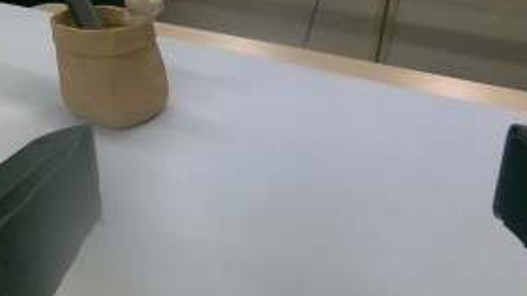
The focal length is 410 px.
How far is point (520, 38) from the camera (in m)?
1.26
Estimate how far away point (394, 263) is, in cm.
21.1
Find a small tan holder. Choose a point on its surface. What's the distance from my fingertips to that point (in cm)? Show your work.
Where the fingertips would meet: at (290, 133), depth ≈ 11.2 cm
Small tan holder: at (111, 66), depth ≈ 29.1 cm
Ahead = object depth - fingertip depth = 29.1 - 11.2 = 17.9 cm
Right of the fingertips ≈ -11.4 cm
Down from the fingertips ≈ -3.7 cm
Distance = √(ahead² + right² + down²) = √(17.9² + (-11.4)² + (-3.7)²) = 21.5 cm
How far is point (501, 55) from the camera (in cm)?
130.1
